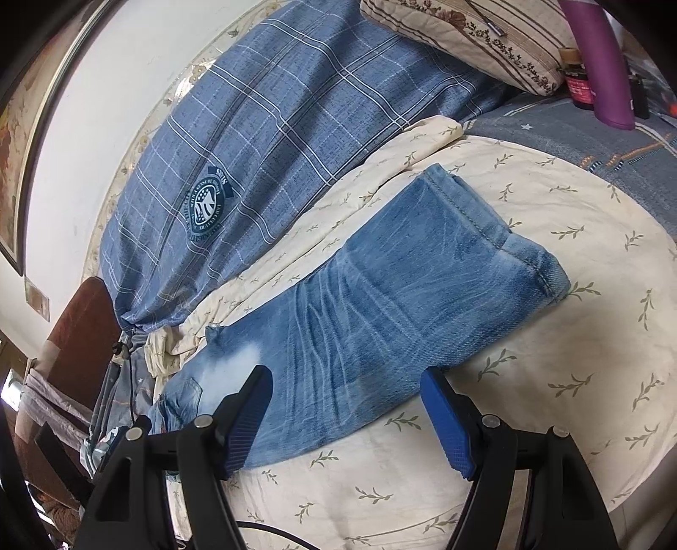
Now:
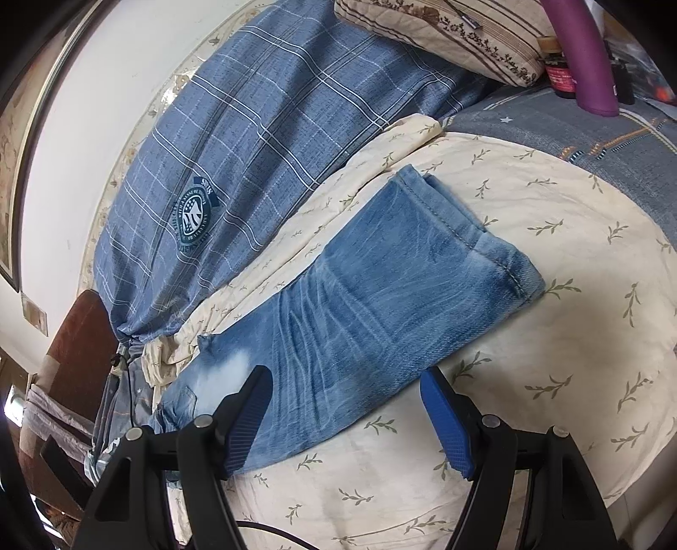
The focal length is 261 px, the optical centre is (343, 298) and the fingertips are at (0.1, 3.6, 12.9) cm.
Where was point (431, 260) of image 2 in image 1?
[458, 258]
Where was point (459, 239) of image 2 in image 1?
[486, 239]
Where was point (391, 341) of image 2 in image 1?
[420, 336]
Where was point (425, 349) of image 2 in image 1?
[457, 343]
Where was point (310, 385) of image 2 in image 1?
[329, 380]
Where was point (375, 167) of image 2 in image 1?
[396, 165]
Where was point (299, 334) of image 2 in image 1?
[318, 327]
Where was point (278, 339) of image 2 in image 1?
[295, 332]
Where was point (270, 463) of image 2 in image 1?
[281, 459]
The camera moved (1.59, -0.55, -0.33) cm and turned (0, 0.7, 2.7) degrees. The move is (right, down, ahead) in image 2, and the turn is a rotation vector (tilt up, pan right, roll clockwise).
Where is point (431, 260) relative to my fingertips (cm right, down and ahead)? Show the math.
In image 1: (458, 258)
Lens distortion: too large to triangulate
Depth by eye ≈ 17.5 cm
Right of the camera ≈ 6.2 cm
Down from the camera ≈ -2.7 cm
Offset = (right, down, depth) - fingertips = (6.2, -2.7, 17.5) - (0.1, 3.6, 12.9) = (6.1, -6.3, 4.6) cm
Would the fingertips close on that exact spot? no
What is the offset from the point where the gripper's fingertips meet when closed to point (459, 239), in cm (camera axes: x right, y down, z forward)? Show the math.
In image 1: (486, 239)
Lens distortion: too large to triangulate
Depth by eye ≈ 16.2 cm
Right of the camera ≈ 7.9 cm
Down from the camera ≈ -4.0 cm
Offset = (right, down, depth) - fingertips = (7.9, -4.0, 16.2) - (0.1, 3.6, 12.9) = (7.8, -7.6, 3.3) cm
Would the fingertips close on that exact spot? no
